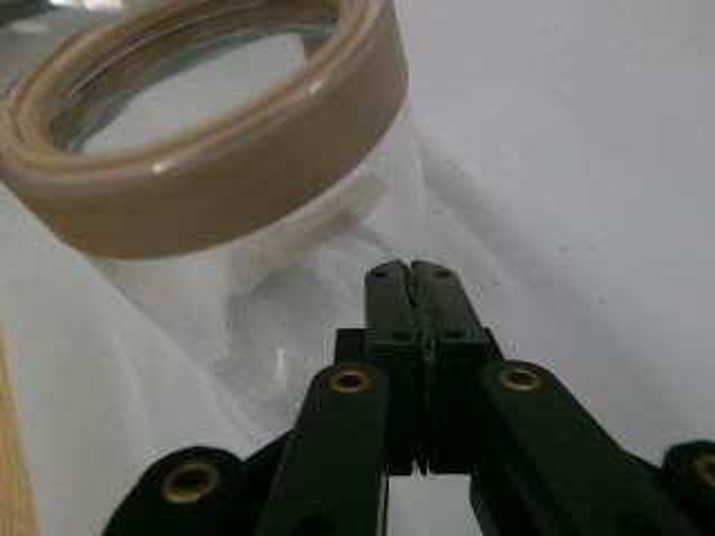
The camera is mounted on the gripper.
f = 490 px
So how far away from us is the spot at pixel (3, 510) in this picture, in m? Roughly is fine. approximately 0.16 meters
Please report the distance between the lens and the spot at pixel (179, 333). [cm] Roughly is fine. approximately 17 centimeters
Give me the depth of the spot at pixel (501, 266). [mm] approximately 168 millimeters
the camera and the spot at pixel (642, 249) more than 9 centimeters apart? yes
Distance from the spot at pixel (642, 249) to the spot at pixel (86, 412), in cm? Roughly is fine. approximately 19 centimeters
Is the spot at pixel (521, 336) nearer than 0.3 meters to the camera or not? yes
